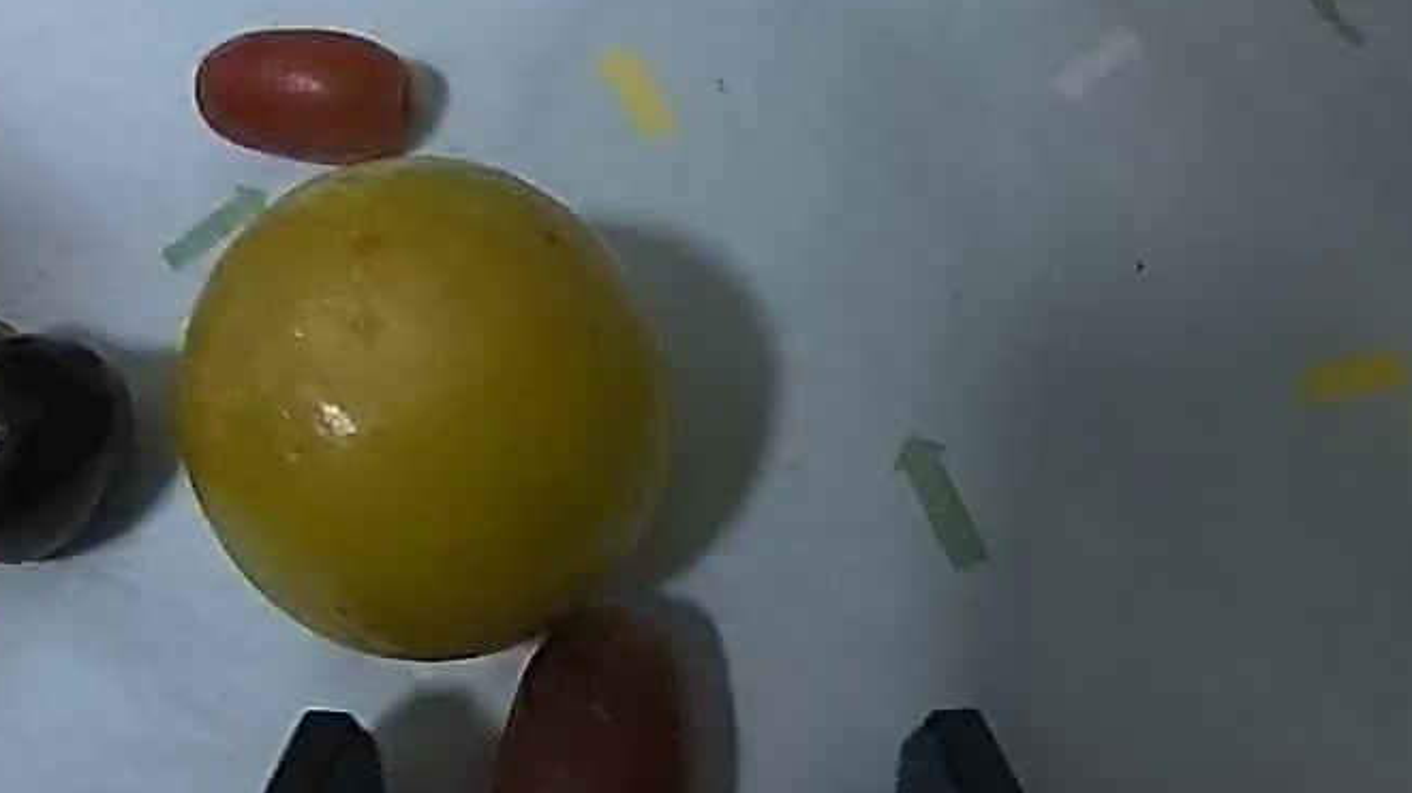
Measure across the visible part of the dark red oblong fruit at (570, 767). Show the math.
Actual size ≈ 1.9 cm
Endpoints: (493, 767), (702, 767)
Size in pixels = 702 - 493 = 209 px
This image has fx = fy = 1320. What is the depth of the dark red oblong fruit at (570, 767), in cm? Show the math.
Distance from the camera = focal length * actual size / size in pixels = 1320 * 1.9 / 209 = 12.0 cm
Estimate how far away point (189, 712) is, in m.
0.129
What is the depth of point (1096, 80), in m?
0.166
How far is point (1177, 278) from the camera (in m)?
0.151
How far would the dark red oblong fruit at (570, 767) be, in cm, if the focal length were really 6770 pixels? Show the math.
Distance from the camera = focal length * actual size / size in pixels = 6770 * 1.9 / 209 = 61.5 cm
